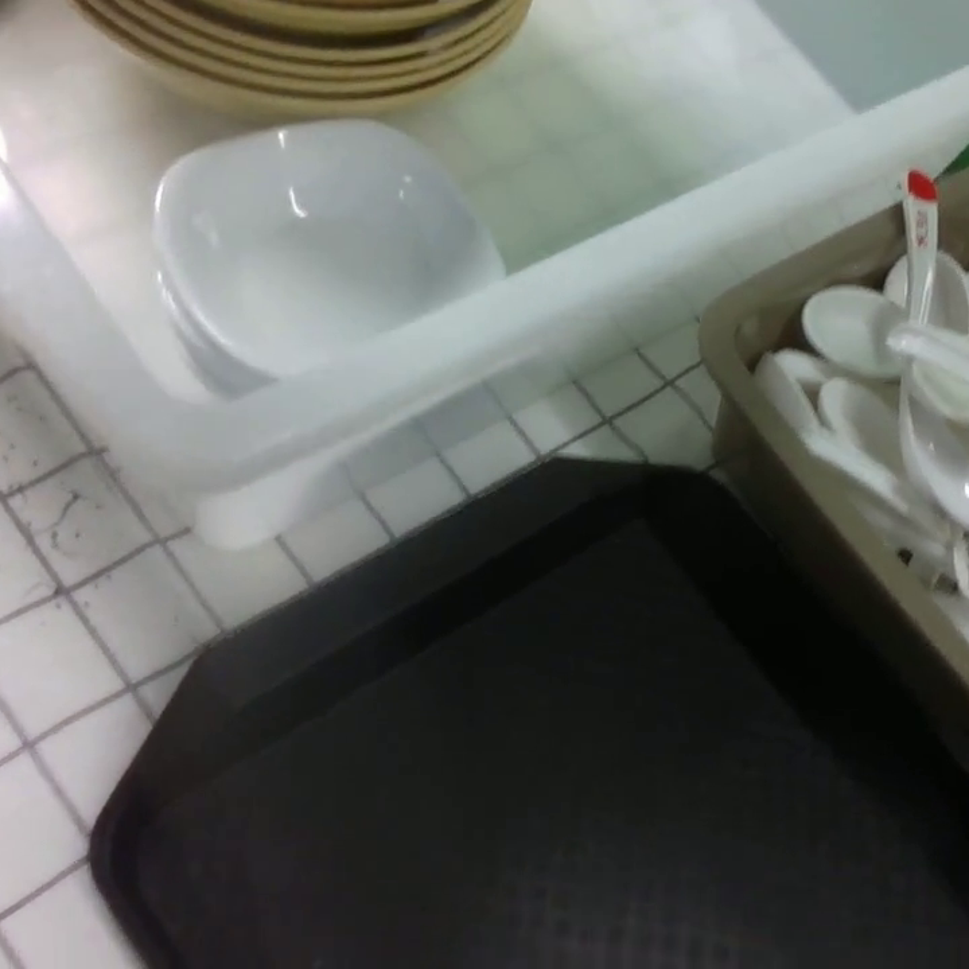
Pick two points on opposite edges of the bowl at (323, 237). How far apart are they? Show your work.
Actual span ≈ 12.3 cm
Edges: (168, 294), (450, 179)
Span in the image = √((450 - 168)² + (294 - 179)²) = 305 px
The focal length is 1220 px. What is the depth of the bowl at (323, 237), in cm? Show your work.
Distance = focal length · actual span / span in the image = 1220 · 12.3 / 305 = 49.2 cm
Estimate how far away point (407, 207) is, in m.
0.51
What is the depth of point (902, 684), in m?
0.54
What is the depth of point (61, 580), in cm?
48.0
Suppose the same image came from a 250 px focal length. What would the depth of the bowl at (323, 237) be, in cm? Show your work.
Distance = focal length · actual span / span in the image = 250 · 12.3 / 305 = 10.1 cm
